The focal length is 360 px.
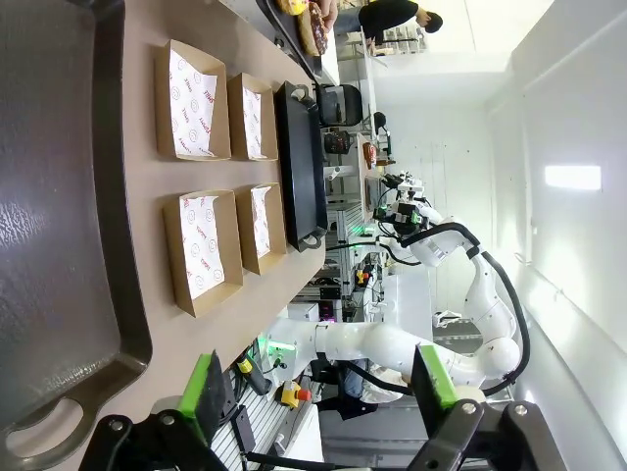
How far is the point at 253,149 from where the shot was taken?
2.007 feet

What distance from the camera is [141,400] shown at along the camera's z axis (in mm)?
324

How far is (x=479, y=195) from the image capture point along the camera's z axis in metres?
4.232

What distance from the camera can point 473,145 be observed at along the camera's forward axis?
13.432 feet

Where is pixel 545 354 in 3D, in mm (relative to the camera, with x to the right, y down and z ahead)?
(2430, 1190, 3016)

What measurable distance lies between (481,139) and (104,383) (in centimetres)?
465.3

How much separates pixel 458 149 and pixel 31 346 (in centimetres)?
462.9

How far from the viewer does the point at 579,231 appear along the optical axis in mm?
2451

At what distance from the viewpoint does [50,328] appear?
0.745 feet

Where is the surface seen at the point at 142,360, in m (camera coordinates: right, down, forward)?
(-0.167, 0.118, 0.308)

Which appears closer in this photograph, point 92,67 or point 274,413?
point 92,67

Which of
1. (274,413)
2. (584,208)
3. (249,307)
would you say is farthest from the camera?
(584,208)

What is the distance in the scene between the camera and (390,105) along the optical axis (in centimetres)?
426.8

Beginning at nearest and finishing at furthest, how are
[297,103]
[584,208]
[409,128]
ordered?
[297,103], [584,208], [409,128]

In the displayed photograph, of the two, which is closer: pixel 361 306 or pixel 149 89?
pixel 149 89

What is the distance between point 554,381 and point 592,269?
49.69 inches

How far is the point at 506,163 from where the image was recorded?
153.98 inches

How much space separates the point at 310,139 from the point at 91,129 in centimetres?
75.3

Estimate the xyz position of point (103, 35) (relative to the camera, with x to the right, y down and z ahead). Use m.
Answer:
(-0.203, -0.199, 0.261)

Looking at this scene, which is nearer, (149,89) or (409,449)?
(149,89)

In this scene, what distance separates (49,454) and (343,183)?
2590 mm

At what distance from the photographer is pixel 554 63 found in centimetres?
244.8

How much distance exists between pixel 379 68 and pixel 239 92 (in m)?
3.803
